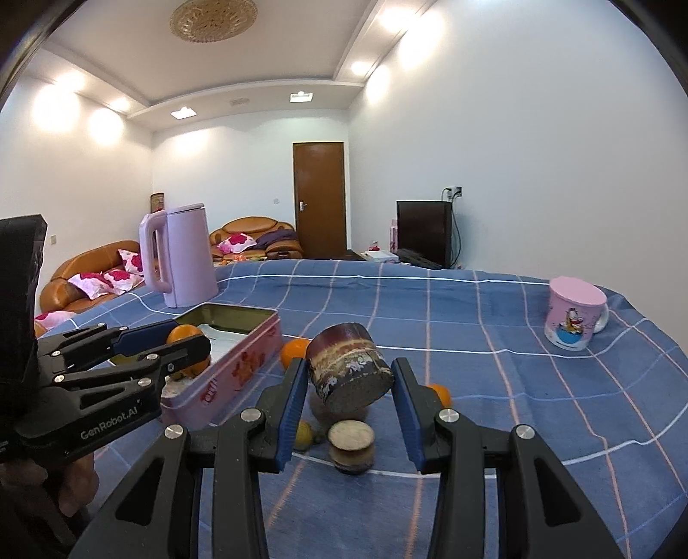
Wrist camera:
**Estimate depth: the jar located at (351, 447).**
The distance from the camera to the jar located at (351, 447) is 15.6cm.

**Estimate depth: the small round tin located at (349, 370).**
The distance from the camera to the small round tin located at (349, 370) is 10.0cm.

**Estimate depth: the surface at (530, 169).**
The distance from the camera to the surface at (530, 169) is 92.5cm.

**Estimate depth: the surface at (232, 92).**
The distance from the camera to the surface at (232, 92) is 264.9cm.

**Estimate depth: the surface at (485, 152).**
The distance from the camera to the surface at (485, 152) is 121.1cm.

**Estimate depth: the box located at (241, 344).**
The distance from the camera to the box located at (241, 344) is 25.9cm.

